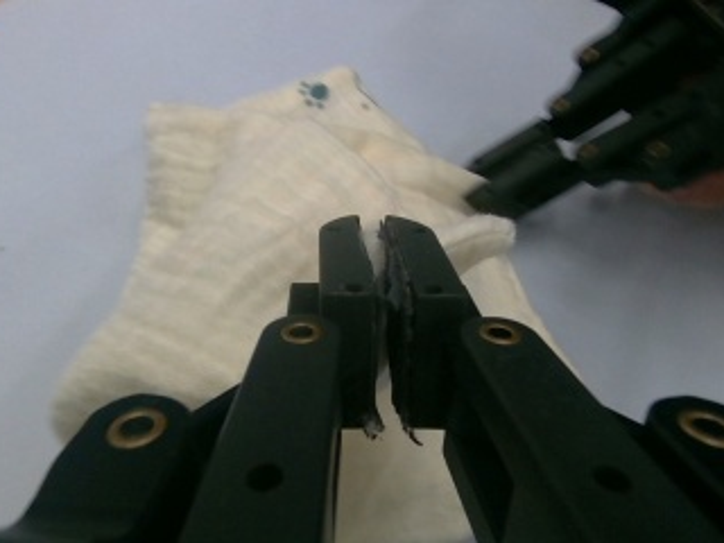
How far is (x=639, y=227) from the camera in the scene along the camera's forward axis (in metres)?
0.23

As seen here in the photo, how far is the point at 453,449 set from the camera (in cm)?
8.1

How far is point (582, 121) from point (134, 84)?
7.82 inches

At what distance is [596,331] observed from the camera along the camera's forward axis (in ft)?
0.65

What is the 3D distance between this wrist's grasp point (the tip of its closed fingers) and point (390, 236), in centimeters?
1.1

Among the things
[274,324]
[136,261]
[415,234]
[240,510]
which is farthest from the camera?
[136,261]

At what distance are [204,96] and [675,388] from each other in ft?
0.76

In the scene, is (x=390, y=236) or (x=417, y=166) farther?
(x=417, y=166)

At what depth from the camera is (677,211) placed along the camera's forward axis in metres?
0.24

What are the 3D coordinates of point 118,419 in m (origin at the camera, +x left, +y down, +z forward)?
(0.031, 0.019, 0.060)

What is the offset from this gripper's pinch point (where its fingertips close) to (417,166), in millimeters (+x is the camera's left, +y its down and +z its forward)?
(-17, -44, 84)

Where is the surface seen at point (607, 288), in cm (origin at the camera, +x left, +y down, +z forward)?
(-10.2, 0.7, 20.9)

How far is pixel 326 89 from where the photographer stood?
21.9 cm

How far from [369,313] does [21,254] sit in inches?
6.06

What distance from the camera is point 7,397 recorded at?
0.15m

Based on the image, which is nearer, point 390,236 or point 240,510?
point 240,510

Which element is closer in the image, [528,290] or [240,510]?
[240,510]

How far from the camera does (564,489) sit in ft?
0.17

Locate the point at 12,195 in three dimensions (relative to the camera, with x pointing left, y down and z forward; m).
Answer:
(0.136, -0.030, 0.184)

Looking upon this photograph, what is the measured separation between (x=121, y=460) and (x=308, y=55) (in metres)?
0.24

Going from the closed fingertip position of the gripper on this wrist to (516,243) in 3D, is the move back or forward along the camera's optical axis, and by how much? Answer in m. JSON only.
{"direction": "forward", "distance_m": 0.101}

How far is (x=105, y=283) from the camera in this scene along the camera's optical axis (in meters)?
0.17

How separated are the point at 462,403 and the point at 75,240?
161mm

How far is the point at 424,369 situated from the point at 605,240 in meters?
0.17

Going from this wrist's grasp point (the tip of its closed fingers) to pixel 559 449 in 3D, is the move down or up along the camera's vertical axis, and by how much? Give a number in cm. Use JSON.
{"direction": "down", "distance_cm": 1.8}

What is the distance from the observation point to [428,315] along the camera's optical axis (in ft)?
0.27

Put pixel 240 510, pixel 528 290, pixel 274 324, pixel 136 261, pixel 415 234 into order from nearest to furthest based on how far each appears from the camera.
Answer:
1. pixel 240 510
2. pixel 274 324
3. pixel 415 234
4. pixel 136 261
5. pixel 528 290
